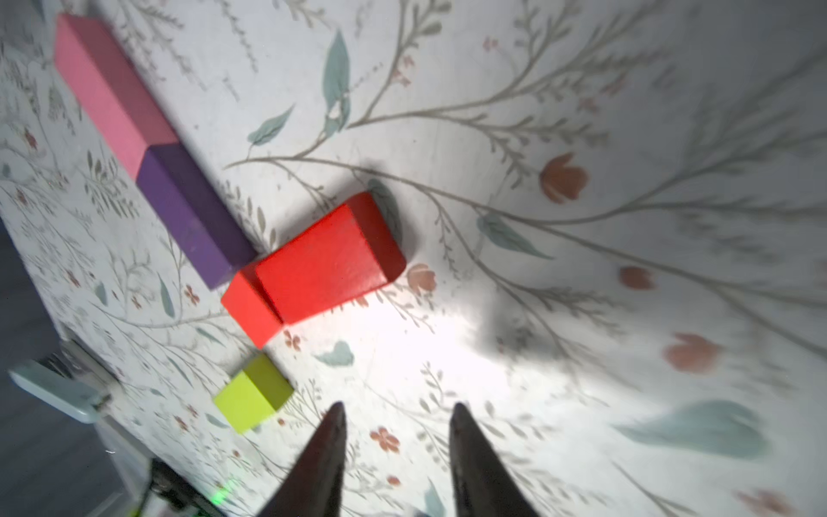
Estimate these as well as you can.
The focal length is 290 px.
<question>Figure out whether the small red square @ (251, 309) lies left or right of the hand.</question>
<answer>left</answer>
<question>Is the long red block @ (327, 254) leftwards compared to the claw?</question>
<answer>Yes.</answer>
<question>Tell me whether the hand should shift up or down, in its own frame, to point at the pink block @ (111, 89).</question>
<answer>up</answer>
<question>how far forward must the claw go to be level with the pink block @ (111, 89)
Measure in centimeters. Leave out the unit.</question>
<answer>7.5</answer>
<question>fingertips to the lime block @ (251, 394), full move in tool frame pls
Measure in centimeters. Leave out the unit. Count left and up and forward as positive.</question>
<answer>(8.5, -5.2, 5.0)</answer>
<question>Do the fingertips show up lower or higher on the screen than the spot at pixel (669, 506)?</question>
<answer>Higher.</answer>
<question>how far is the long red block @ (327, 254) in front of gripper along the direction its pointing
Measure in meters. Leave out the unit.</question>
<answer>0.027</answer>
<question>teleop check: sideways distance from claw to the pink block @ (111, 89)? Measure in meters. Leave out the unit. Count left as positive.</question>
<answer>0.123</answer>
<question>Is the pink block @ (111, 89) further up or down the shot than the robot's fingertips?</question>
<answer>Up.</answer>
